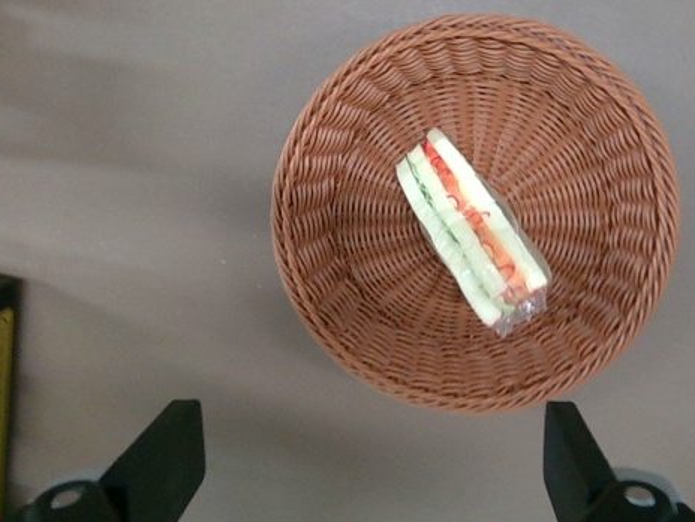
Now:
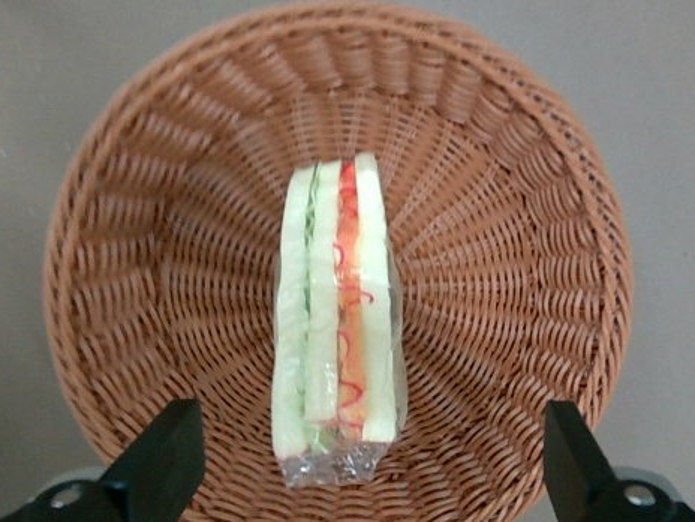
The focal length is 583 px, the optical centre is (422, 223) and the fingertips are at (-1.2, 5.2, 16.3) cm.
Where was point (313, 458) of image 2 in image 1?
[509, 315]
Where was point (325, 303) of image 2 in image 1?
[464, 231]
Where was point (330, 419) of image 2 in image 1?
[505, 290]
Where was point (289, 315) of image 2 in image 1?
[448, 250]
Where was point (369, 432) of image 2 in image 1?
[531, 285]
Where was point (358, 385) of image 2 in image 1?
[509, 264]
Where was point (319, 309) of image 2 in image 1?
[463, 237]
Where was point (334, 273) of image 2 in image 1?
[458, 212]
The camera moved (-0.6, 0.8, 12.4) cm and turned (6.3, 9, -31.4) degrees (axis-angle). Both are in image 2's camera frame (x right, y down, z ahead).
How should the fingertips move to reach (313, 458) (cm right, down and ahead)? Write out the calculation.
In image 1: (509, 315)
Lens distortion: small
Without the rotation = (509, 315) rotated by (-6.3, -9, 31.4) degrees = (343, 387)
Parallax in y = 387 - 458 = -71 px
Pixels from centre = 387 - 223 = 164 px
Depth = (focal length · move down - pixels from centre · move ahead) / parallax = (583 · 0.8 - 164 · 12.4) / (-71) = (466.4 - 2033.6) / (-71) = -1567.2 / (-71) = 22.1 cm
Right of the camera = (x - centre x) · depth / focal length = (313 - 422) · 22.1 / 583 = -4.1 cm
Down from the camera = (y - centre y) · depth / focal length = (458 - 223) · 22.1 / 583 = 8.9 cm
From the fingertips = (right, down, depth) - fingertips = (-4.1, 8.9, 22.1) - (-1.2, 5.2, 16.3) = (-2.9, 3.7, 5.8) cm
Is that point where the fingertips would close? no
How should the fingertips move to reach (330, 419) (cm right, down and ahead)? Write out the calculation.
In image 1: (505, 290)
Lens distortion: small
Without the rotation = (505, 290) rotated by (-6.3, -9, 31.4) degrees = (353, 362)
Parallax in y = 362 - 419 = -57 px
Pixels from centre = 362 - 223 = 139 px
Depth = (focal length · move down - pixels from centre · move ahead) / parallax = (583 · 0.8 - 139 · 12.4) / (-57) = (466.4 - 1723.6) / (-57) = -1257.2 / (-57) = 22.1 cm
Right of the camera = (x - centre x) · depth / focal length = (330 - 422) · 22.1 / 583 = -3.5 cm
Down from the camera = (y - centre y) · depth / focal length = (419 - 223) · 22.1 / 583 = 7.4 cm
From the fingertips = (right, down, depth) - fingertips = (-3.5, 7.4, 22.1) - (-1.2, 5.2, 16.3) = (-2.3, 2.2, 5.8) cm
Is that point where the fingertips would close? no
